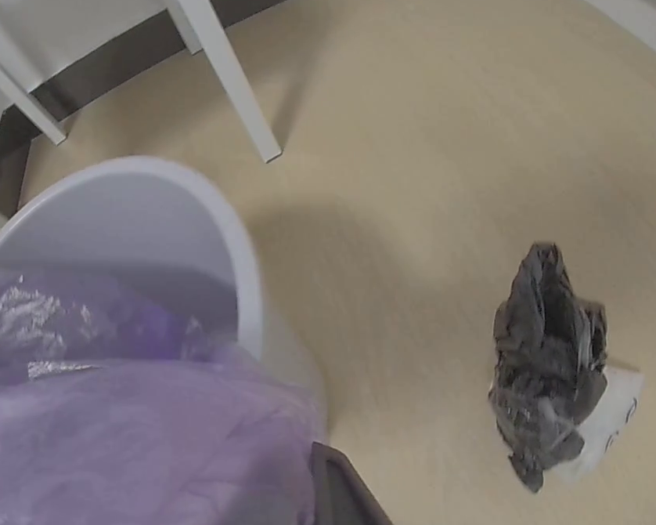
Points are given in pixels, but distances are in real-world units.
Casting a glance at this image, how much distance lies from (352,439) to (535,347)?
7.83 inches

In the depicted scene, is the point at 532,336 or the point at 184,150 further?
the point at 184,150

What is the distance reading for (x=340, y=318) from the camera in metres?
0.40

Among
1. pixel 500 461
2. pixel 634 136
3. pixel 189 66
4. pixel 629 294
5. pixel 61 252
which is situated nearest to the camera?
pixel 61 252

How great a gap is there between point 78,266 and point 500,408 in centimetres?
31.6

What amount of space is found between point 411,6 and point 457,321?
1.817 ft

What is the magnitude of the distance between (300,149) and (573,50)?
0.43m

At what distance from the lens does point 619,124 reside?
0.43 m

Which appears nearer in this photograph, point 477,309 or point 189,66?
point 477,309

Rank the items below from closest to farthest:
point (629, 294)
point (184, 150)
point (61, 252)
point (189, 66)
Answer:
point (61, 252) < point (629, 294) < point (184, 150) < point (189, 66)

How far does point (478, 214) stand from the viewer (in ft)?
1.38

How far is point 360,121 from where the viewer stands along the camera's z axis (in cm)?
51.8

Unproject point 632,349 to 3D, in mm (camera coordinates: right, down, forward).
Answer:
(281, 82, 322)

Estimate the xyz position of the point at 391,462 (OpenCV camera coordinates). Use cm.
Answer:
(5.7, 17.2, 33.1)

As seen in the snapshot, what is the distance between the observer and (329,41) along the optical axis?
0.62m

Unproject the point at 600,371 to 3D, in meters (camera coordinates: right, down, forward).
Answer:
(0.154, 0.062, 0.202)

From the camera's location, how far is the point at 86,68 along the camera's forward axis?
66.4 centimetres

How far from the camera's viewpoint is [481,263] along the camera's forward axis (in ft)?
1.29

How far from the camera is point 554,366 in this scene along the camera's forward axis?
0.678 ft

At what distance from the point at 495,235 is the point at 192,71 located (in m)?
0.60

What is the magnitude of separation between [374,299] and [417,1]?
549mm

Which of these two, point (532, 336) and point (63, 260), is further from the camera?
point (63, 260)

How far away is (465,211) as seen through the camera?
0.42 metres
